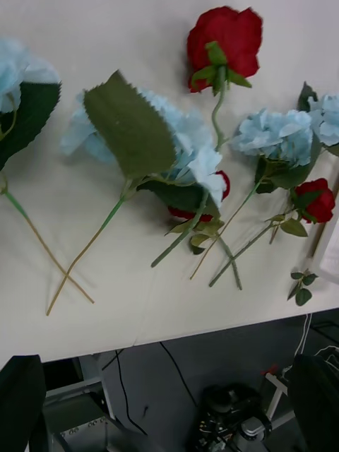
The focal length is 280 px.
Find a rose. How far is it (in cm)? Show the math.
Location: (240, 39)
Edges: (188, 37), (260, 43)
Size in the image = √((260 − 188)² + (43 − 37)²) = 72 px
Actual size ≈ 7.8 cm
Depth = focal length × actual size ÷ size in the image = 280 × 7.8 ÷ 72 = 30.3 cm
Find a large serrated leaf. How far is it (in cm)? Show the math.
Location: (139, 140)
Edges: (104, 83), (159, 172)
Size in the image = √((159 − 104)² + (172 − 83)²) = 105 px
Actual size ≈ 8.4 cm
Depth = focal length × actual size ÷ size in the image = 280 × 8.4 ÷ 105 = 22.4 cm
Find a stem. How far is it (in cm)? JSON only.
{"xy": [102, 228], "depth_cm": 30.9}
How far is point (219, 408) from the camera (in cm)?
186.0
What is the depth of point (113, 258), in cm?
37.0
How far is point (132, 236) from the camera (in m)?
0.38
